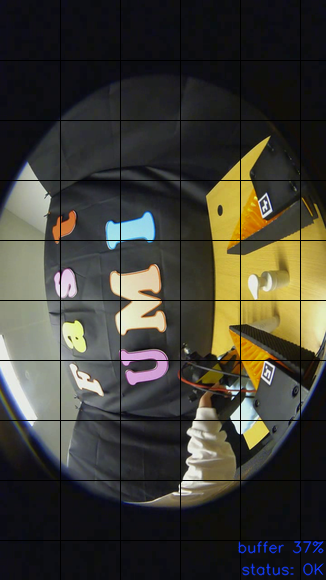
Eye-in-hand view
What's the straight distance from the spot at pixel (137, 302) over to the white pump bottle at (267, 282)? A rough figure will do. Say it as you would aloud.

Six hundred ninety-two millimetres

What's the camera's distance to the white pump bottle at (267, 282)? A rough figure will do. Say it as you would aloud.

Two hundred thirty-four millimetres

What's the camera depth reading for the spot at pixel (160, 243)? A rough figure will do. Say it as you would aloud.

Seven hundred thirty-seven millimetres

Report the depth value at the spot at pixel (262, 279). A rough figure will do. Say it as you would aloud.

Two hundred thirty-one millimetres

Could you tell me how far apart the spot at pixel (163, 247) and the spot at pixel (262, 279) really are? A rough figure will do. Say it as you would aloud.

Six hundred three millimetres

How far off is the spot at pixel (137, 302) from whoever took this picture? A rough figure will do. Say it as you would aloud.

Seven hundred seventy millimetres

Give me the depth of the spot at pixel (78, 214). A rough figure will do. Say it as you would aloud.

Six hundred fifty-three millimetres

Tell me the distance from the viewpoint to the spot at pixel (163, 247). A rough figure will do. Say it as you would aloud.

Seven hundred forty-three millimetres

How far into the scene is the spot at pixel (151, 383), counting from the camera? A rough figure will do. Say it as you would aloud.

Eight hundred twenty-six millimetres

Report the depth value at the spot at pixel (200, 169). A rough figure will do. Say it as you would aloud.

Six hundred sixty-three millimetres

